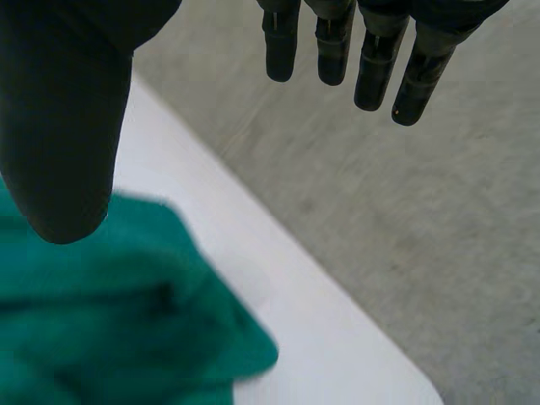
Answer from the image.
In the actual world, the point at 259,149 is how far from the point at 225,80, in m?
around 0.163 metres
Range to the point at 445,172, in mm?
around 567 millimetres
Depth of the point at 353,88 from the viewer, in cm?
around 60.4 centimetres
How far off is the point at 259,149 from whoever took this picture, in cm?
around 69.3 centimetres
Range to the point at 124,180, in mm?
around 477 millimetres
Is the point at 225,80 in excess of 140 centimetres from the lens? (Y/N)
N
